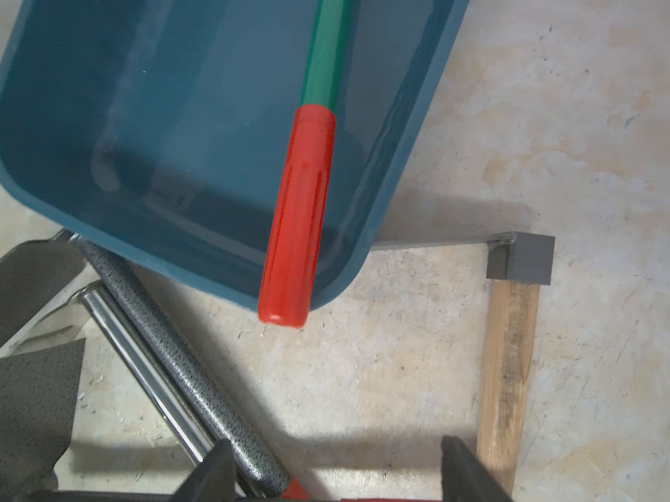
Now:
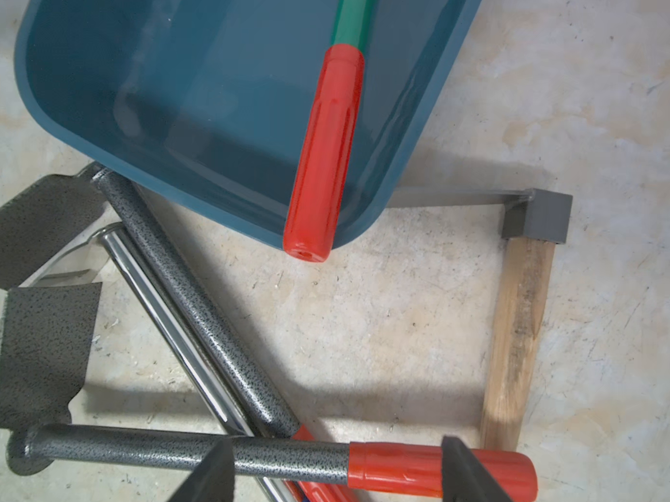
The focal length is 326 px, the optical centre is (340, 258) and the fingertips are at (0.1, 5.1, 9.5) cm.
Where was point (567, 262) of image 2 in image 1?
[554, 299]
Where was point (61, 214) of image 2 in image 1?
[40, 276]
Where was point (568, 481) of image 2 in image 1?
out of view
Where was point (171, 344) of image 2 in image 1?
[154, 402]
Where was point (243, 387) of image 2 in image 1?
[230, 444]
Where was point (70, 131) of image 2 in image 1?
[41, 201]
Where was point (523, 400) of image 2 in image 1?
[516, 445]
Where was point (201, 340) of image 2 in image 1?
[186, 397]
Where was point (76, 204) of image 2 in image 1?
[54, 263]
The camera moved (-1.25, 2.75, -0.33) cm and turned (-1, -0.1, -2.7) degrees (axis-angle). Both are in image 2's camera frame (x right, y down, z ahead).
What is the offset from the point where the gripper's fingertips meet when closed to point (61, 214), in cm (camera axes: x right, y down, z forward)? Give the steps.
In image 1: (40, 276)
Lens distortion: small, but non-square pixels can throw off triangulation
Estimated depth ≈ 22.6 cm
Right of the camera ≈ -19.4 cm
Down from the camera ≈ -2.9 cm
Offset = (right, down, depth) - fingertips = (-19.4, -2.9, 22.6) - (0.1, 5.1, 9.5) = (-19.5, -8.0, 13.1) cm
Between the fingers? no
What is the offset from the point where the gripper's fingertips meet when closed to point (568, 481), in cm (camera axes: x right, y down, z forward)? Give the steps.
In image 1: out of view, so can't triangulate
Estimated depth ≈ 23.3 cm
Right of the camera ≈ 16.3 cm
Down from the camera ≈ 14.8 cm
Offset = (right, down, depth) - fingertips = (16.3, 14.8, 23.3) - (0.1, 5.1, 9.5) = (16.2, 9.7, 13.8) cm
Between the fingers? no
